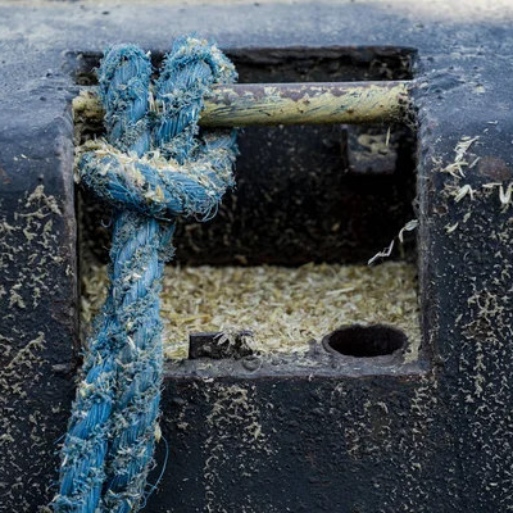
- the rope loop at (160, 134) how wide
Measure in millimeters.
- 141 millimeters.
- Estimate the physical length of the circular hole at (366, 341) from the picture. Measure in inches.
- 2.7 inches.
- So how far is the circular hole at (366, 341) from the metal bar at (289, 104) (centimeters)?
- 21.6 centimeters.
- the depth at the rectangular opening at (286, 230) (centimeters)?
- 154.5 centimeters.
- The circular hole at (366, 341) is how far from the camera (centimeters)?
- 137.5 centimeters.
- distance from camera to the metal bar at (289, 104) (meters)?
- 1.312 meters.
